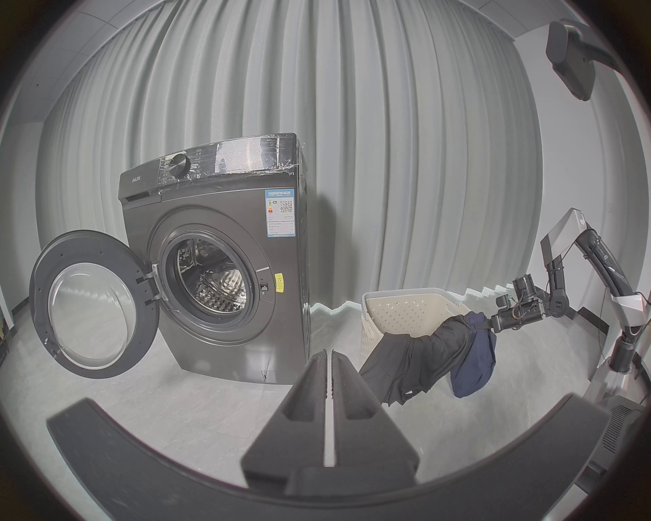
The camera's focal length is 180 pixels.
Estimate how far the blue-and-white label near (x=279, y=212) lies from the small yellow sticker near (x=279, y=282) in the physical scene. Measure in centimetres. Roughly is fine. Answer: 18 centimetres.
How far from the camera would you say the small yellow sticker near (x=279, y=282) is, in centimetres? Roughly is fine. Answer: 45 centimetres.
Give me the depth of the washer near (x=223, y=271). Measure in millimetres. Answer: 762 millimetres.
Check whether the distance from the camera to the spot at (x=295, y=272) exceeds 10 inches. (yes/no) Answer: Yes.
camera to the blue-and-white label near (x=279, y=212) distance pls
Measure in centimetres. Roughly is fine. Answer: 39 centimetres.
